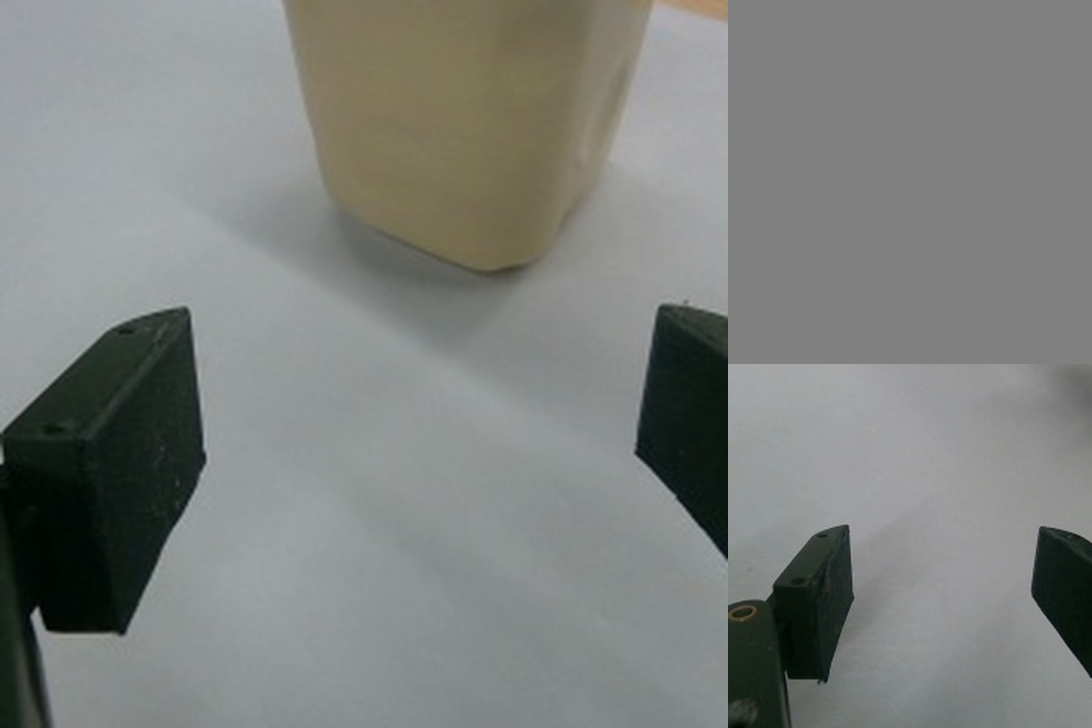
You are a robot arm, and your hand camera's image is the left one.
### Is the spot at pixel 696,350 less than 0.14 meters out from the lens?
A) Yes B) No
A

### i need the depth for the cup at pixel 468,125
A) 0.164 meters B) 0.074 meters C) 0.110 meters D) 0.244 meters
A

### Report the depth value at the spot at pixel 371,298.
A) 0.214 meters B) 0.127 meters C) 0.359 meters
A

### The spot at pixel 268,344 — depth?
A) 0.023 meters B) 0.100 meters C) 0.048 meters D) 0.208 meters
D

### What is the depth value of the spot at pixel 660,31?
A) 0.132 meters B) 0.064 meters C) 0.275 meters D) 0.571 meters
C

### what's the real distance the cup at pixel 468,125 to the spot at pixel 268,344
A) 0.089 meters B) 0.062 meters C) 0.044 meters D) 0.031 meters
A

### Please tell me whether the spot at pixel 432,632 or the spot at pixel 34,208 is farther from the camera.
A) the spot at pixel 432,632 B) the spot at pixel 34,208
B

